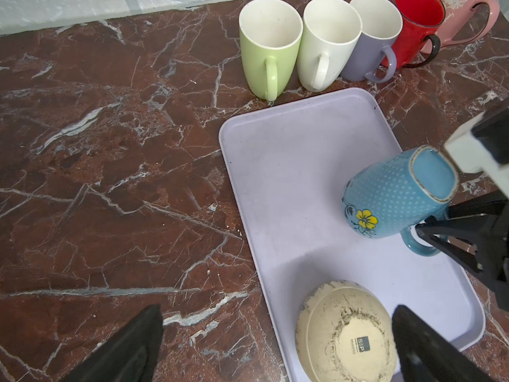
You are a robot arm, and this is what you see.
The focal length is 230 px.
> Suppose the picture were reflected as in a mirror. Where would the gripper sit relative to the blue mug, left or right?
right
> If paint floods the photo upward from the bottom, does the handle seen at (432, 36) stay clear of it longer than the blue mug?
yes
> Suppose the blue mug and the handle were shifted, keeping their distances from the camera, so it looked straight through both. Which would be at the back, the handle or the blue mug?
the handle
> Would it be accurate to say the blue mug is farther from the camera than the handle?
no
